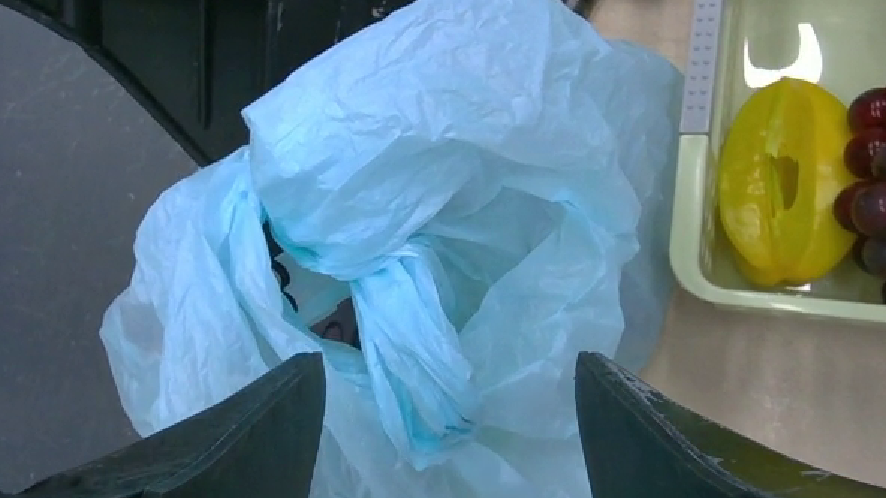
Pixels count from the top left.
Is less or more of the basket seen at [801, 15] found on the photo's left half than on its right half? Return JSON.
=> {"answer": "less"}
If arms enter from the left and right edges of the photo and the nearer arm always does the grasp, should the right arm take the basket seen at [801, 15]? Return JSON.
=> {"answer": "yes"}
